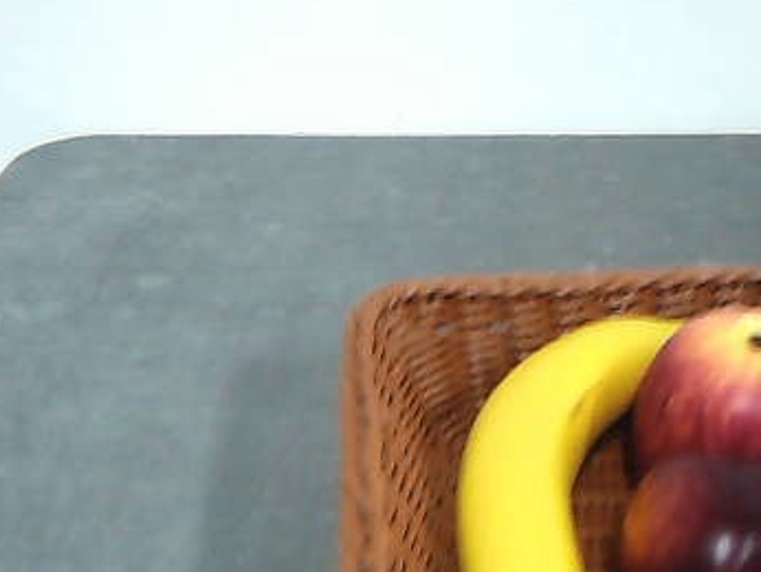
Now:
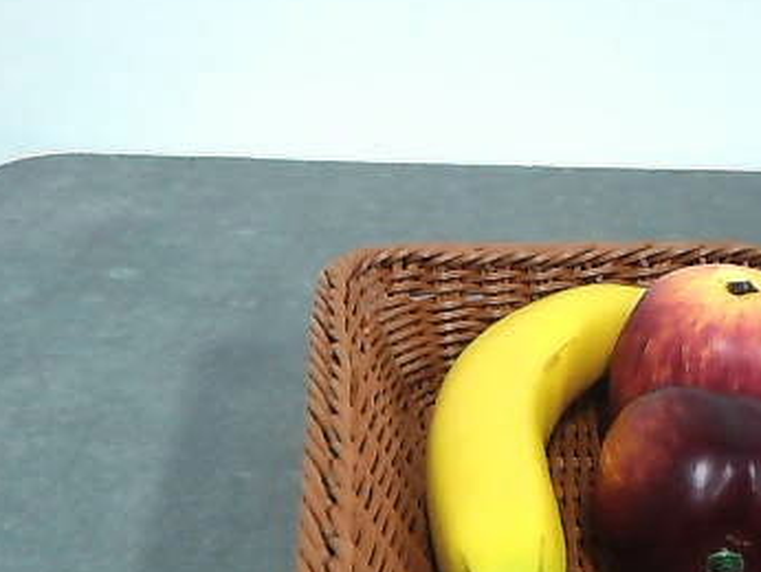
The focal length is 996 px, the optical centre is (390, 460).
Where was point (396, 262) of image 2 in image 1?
[422, 299]
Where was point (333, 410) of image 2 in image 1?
[366, 484]
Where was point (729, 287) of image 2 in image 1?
[750, 341]
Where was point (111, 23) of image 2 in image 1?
[128, 5]
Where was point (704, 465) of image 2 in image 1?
[724, 541]
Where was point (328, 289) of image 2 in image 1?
[357, 337]
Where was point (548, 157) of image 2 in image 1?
[573, 126]
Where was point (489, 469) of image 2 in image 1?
[517, 537]
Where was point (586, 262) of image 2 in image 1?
[610, 293]
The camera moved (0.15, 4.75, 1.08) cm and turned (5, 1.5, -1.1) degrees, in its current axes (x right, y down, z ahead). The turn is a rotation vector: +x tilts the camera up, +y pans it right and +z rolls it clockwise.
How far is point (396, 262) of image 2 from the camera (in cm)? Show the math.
Match in image 1: (422, 299)
Lens distortion: small
Without the rotation = (422, 299) rotated by (-5, -1.5, 1.1) degrees = (398, 388)
Shift in y = 388 - 262 = 126 px
Pixels from centre = 388 - 460 = -72 px
Depth = (focal length * move down - pixels from centre * move ahead) / shift = (996 * 4.75 - (-72) * 1.08) / 126 = (4731 - (-77.76)) / 126 = 4808.76 / 126 = 38.2 cm
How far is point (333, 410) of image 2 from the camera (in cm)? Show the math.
Match in image 1: (366, 484)
Lens distortion: small
Without the rotation = (366, 484) rotated by (-5, -1.5, 1.1) degrees = (338, 571)
Shift in y = 571 - 410 = 161 px
Pixels from centre = 571 - 460 = 111 px
Depth = (focal length * move down - pixels from centre * move ahead) / shift = (996 * 4.75 - 111 * 1.08) / 161 = (4731 - 119.88) / 161 = 4611.12 / 161 = 28.6 cm
